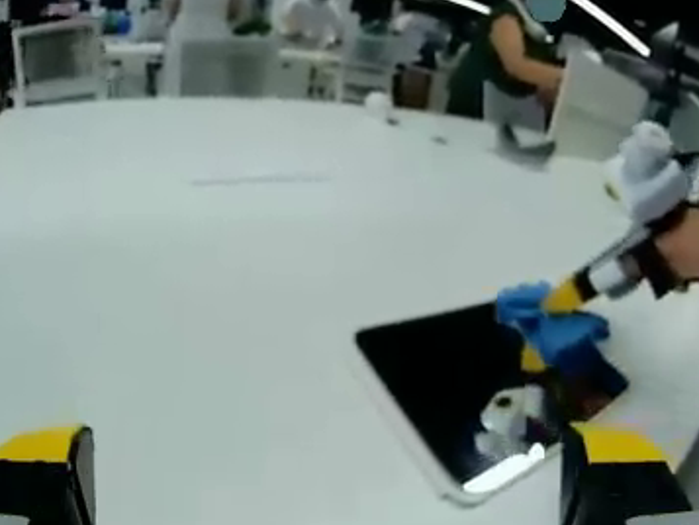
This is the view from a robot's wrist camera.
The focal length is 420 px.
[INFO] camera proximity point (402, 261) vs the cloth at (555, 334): The cloth at (555, 334)
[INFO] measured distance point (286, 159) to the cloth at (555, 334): 49.9cm
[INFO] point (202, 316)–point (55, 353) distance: 12.2cm
